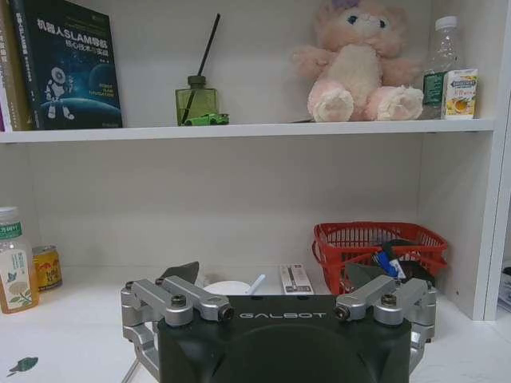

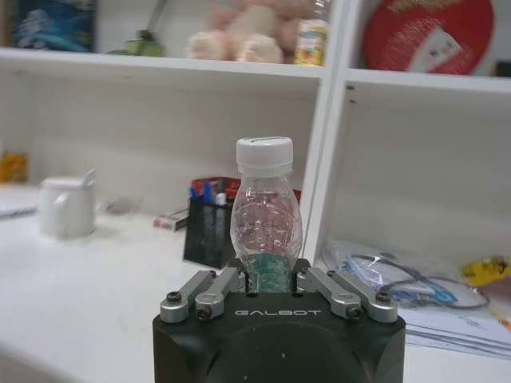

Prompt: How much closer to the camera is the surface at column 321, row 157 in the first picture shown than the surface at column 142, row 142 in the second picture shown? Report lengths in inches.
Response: 6.1 inches

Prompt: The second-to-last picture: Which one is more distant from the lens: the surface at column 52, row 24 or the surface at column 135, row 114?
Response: the surface at column 135, row 114

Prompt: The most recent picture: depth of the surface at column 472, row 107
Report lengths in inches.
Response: 20.8 inches

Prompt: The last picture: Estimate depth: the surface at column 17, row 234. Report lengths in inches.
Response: 21.1 inches

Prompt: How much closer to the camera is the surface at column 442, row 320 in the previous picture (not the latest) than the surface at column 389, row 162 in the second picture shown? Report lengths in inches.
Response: 5.5 inches

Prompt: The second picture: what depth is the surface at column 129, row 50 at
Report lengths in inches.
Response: 32.6 inches

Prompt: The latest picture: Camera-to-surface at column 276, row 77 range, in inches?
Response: 20.7 inches

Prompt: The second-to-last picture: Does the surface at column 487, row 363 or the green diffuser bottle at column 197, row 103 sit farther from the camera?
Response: the green diffuser bottle at column 197, row 103

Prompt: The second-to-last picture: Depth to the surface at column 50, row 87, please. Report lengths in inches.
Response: 23.0 inches

